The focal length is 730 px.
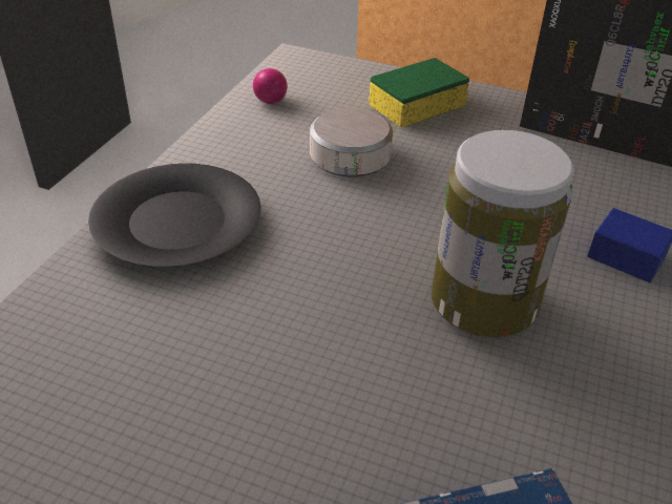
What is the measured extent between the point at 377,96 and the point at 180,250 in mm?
317

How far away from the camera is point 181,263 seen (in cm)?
60.7

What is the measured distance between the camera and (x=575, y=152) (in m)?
0.779

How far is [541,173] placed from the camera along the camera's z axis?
495 millimetres

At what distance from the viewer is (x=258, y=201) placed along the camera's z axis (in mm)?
675

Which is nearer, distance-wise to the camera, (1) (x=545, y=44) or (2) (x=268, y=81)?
(1) (x=545, y=44)

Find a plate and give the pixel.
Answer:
[174, 214]

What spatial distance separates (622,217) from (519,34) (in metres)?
0.626

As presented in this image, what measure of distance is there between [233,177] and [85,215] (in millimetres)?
1529

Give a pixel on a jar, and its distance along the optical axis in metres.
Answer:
(500, 231), 0.497 metres

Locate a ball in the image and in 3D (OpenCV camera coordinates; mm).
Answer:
[270, 86], at (-73, -185, 815)

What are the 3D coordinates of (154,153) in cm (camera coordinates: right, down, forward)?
(-58.5, -31.7, 235.5)

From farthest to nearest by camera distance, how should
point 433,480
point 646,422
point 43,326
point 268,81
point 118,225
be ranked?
point 268,81
point 118,225
point 43,326
point 646,422
point 433,480

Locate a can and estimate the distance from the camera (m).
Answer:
[351,142], 0.718 m

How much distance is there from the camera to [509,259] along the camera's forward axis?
0.512 m

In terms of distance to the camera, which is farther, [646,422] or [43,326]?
[43,326]

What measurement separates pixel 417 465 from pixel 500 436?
6.4cm

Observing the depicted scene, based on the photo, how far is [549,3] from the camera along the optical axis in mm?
724

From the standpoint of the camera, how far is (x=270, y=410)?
1.682ft

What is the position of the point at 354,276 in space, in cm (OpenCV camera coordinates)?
(1.6, 2.1, 62.1)

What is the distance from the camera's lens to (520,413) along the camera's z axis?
1.693ft
